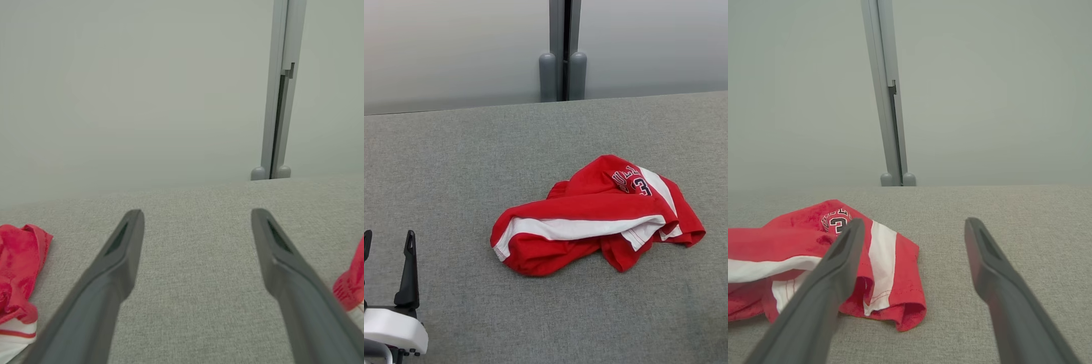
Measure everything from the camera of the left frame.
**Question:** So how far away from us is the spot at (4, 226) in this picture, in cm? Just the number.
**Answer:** 31.9

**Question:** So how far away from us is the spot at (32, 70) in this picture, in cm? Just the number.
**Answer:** 62.5

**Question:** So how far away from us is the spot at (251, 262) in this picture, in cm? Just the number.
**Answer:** 25.3

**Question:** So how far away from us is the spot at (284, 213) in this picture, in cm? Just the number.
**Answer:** 32.5

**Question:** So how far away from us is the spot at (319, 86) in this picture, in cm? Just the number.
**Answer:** 64.8

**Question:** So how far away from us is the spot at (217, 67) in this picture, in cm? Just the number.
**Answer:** 63.1

